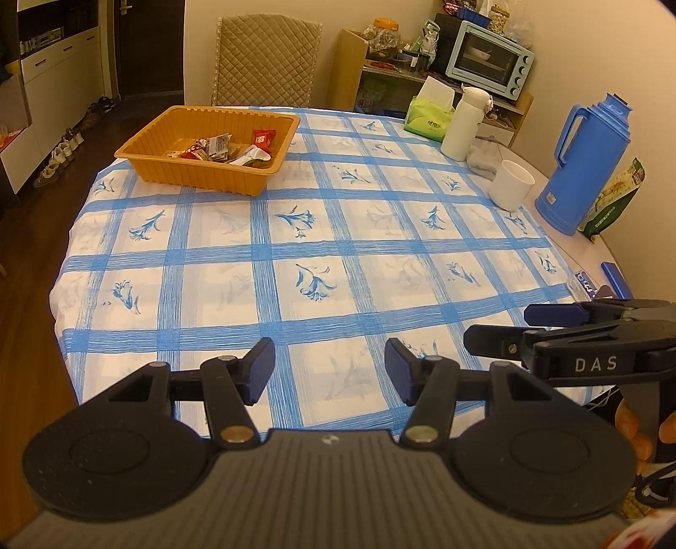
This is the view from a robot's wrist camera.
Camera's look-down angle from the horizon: 49 degrees
